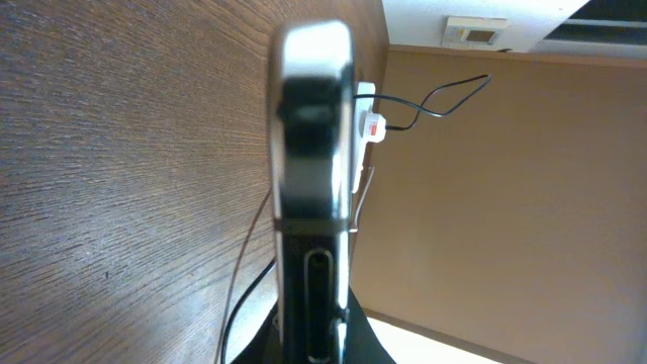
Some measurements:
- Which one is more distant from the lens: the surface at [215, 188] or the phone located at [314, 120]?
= surface at [215, 188]
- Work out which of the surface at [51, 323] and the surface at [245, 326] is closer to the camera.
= surface at [51, 323]
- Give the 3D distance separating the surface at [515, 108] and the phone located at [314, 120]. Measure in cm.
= 95.6
